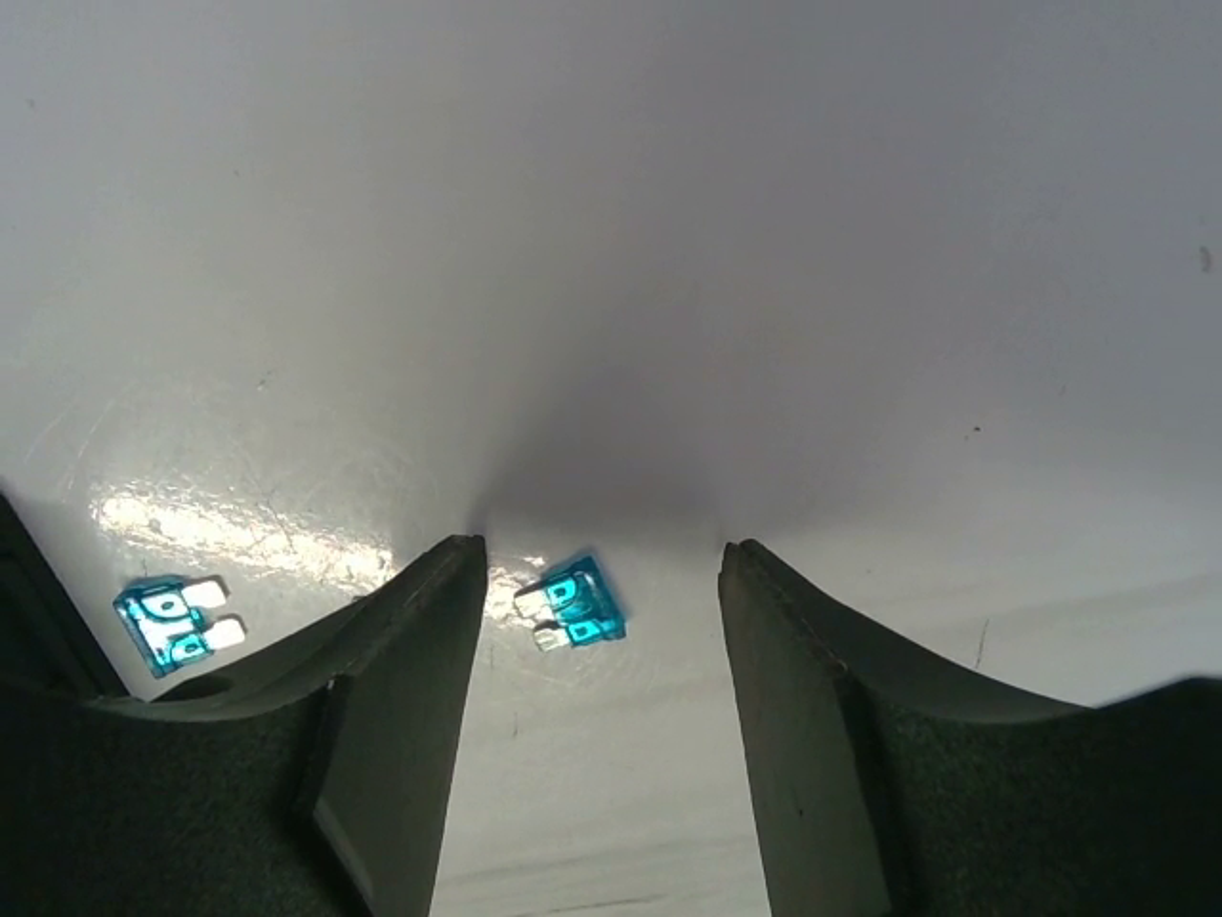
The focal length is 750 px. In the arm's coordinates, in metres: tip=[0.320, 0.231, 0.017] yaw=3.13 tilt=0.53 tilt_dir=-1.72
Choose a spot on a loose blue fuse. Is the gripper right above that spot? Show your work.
Loose blue fuse: pixel (573, 602)
Where the gripper would land: (587, 549)
Gap right in the image ≈ -0.003 m
Gap up in the image ≈ -0.012 m
Image right, in the arm's axes = (cos(yaw), sin(yaw)) = (cos(3.13), sin(3.13)) = (-1.000, 0.012)
Image up, in the arm's axes = (-sin(yaw), cos(yaw)) = (-0.012, -1.000)
Move = gap right · image right + gap up · image up = -0.003 · (-1.000, 0.012) + (-0.012) · (-0.012, -1.000) = (0.003, 0.012) m
Target = tip + move = (0.320, 0.231) + (0.003, 0.012) = (0.323, 0.243) m
Length of the move = √(0.003² + 0.012²) = 0.012 m
Lined up (within 0.02 m)? 0.012 < 0.02, so yes
